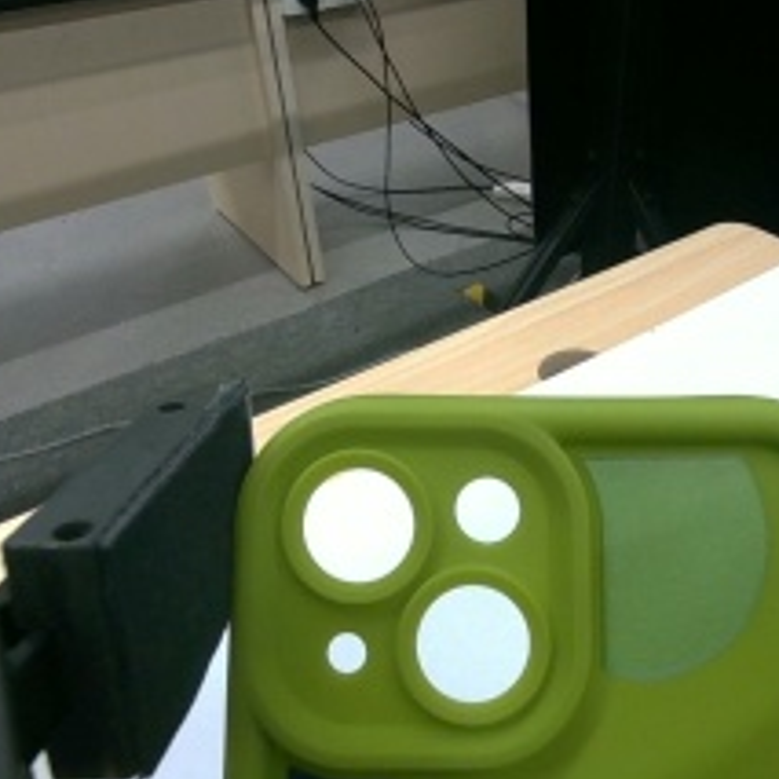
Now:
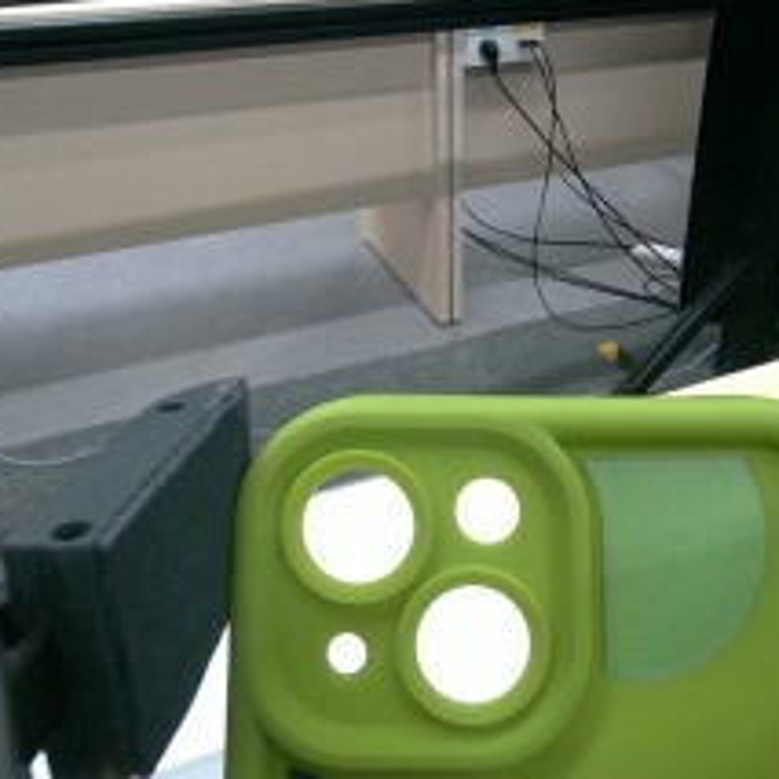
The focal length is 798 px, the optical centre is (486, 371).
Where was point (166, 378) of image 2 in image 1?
[15, 383]
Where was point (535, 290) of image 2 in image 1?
[396, 242]
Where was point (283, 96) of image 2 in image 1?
[88, 65]
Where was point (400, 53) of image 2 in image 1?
[212, 6]
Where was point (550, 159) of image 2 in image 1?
[389, 105]
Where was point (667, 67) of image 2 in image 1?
[491, 0]
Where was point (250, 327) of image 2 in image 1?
[101, 316]
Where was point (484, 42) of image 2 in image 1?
out of view
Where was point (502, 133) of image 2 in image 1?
[336, 83]
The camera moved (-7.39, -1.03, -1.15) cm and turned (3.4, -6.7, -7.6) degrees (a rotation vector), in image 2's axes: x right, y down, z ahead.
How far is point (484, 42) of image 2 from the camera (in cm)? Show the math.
Same point in image 1: out of view, so can't triangulate
Depth ≈ 153.0 cm
